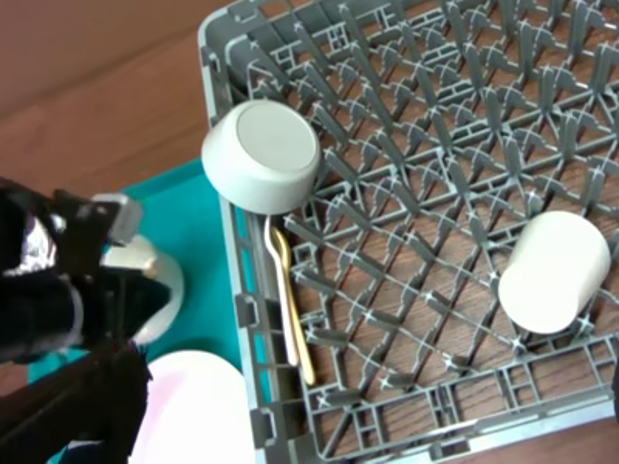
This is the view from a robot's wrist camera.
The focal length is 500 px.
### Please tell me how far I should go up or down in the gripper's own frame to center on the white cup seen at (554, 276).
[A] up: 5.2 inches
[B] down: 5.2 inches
B

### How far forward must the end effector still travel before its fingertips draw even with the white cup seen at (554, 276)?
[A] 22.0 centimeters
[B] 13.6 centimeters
A

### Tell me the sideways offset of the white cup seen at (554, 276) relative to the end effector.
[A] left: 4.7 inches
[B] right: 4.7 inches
B

